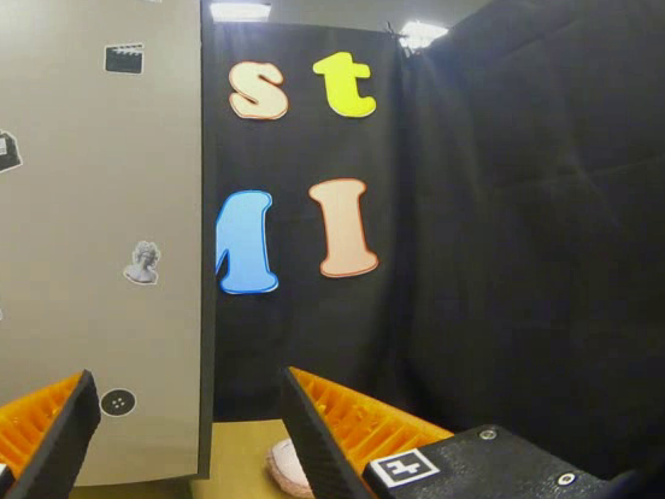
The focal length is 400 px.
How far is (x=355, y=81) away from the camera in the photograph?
3.662 feet

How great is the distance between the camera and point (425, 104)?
109.2cm

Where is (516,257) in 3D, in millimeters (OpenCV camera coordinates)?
(439, 34, 832)

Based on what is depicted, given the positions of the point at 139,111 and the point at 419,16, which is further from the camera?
the point at 419,16

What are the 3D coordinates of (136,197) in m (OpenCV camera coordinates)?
(-0.185, -0.056, 0.328)

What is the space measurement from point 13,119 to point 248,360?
2.747 ft

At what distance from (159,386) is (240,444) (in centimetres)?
42.8

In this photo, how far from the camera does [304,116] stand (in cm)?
104.0

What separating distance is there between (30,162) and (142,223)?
0.424ft

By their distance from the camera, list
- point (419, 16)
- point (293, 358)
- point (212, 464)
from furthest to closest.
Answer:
1. point (419, 16)
2. point (293, 358)
3. point (212, 464)

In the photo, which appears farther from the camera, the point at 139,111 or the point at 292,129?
the point at 292,129

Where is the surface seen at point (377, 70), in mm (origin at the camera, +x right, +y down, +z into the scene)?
(193, -642, 1150)

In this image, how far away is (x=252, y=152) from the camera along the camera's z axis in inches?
38.39

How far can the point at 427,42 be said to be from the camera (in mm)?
1095

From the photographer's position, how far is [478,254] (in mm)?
924

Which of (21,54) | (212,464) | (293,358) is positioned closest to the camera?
(21,54)

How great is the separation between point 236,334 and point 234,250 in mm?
242

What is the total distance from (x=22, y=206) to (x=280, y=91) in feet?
3.025

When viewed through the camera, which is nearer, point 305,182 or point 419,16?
point 305,182

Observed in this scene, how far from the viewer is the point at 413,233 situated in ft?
3.543

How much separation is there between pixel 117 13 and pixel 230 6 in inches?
97.71

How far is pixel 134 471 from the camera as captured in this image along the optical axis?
35.0 centimetres

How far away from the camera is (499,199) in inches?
34.79
